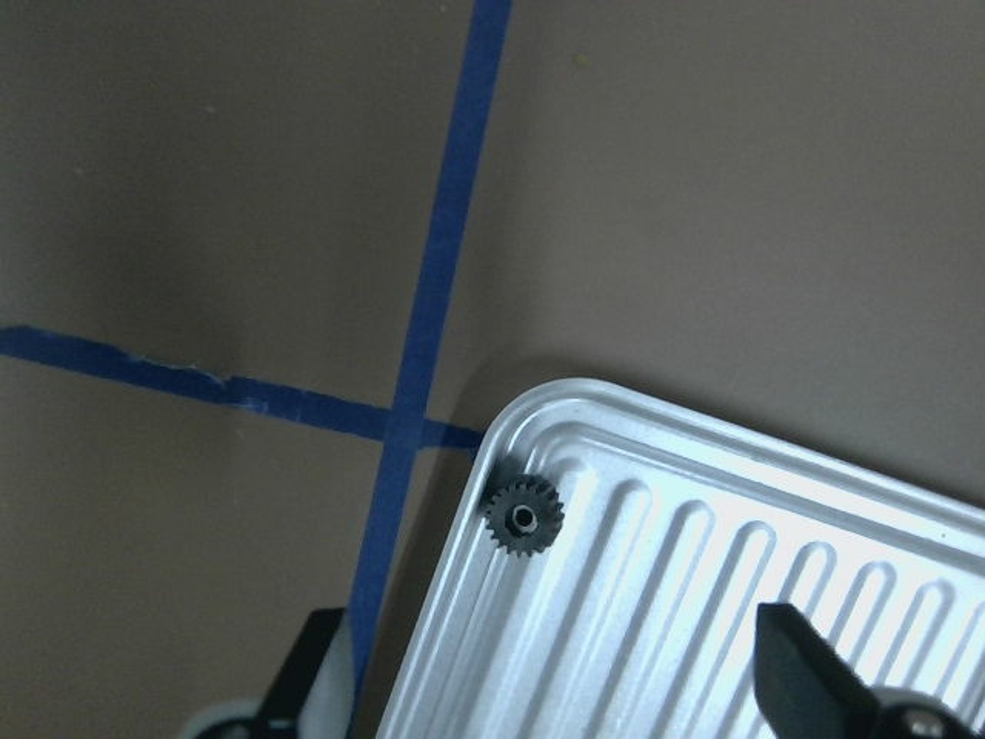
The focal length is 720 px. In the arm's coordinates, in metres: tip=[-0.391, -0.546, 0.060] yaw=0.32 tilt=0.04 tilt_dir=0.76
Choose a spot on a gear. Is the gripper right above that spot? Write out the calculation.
Gear: at (525, 516)
Spot straight below the gripper: (531, 558)
Gap right in the image ~ -0.002 m
Gap up in the image ~ 0.011 m
Image right, in the arm's axes = (cos(yaw), sin(yaw)) = (cos(0.32), sin(0.32)) = (0.949, 0.315)
Image up, in the arm's axes = (-sin(yaw), cos(yaw)) = (-0.315, 0.949)
Move = gap right * image right + gap up * image up = -0.002 * (0.949, 0.315) + 0.011 * (-0.315, 0.949) = (-0.005, 0.010) m
Target = tip + move = (-0.391, -0.546) + (-0.005, 0.010) = (-0.396, -0.536) m
Distance to move = sqrt((-0.005)**2 + 0.010**2) = 0.011 m
Lined up (within 0.02 m)? 0.011 < 0.02, so yes
